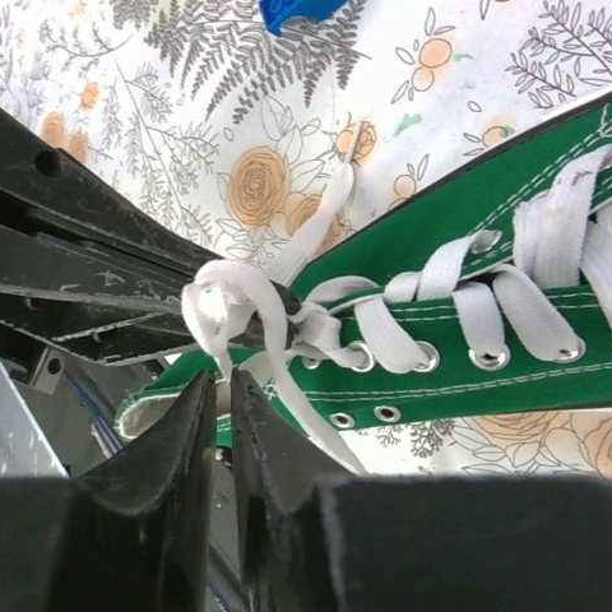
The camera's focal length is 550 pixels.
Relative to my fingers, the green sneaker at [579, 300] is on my right.
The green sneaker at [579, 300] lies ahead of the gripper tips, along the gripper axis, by 0.006 metres.
